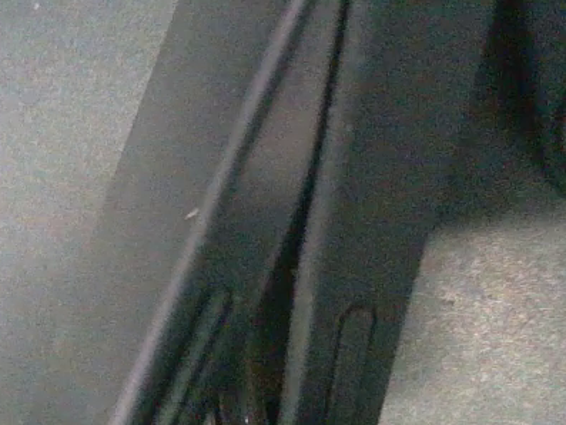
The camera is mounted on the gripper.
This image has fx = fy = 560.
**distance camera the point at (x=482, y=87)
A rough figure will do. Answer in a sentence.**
The camera sees the point at (x=482, y=87) at a depth of 10 cm.

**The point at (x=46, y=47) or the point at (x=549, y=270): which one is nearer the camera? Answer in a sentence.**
Depth-wise, of the point at (x=46, y=47) and the point at (x=549, y=270), the nearer is the point at (x=549, y=270).

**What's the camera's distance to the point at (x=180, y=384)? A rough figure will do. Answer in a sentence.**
The point at (x=180, y=384) is at a depth of 8 cm.

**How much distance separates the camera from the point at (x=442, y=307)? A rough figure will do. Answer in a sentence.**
The camera is separated from the point at (x=442, y=307) by 12 cm.

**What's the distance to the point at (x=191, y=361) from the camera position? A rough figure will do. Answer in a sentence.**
Along the camera's viewing axis, the point at (x=191, y=361) is 8 cm out.

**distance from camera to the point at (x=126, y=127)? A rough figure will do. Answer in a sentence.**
The point at (x=126, y=127) is at a depth of 13 cm.

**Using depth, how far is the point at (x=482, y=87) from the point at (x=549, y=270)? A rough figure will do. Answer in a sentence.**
As the crow flies, the point at (x=482, y=87) to the point at (x=549, y=270) is 4 cm.

